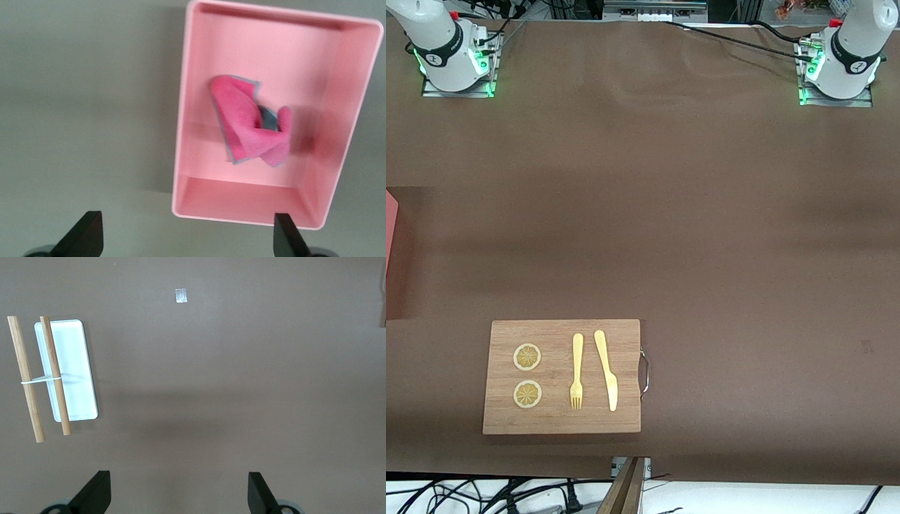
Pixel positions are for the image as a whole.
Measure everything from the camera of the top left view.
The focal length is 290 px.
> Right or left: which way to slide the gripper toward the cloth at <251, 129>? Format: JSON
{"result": "right"}
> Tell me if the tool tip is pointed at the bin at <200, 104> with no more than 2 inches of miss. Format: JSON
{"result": true}
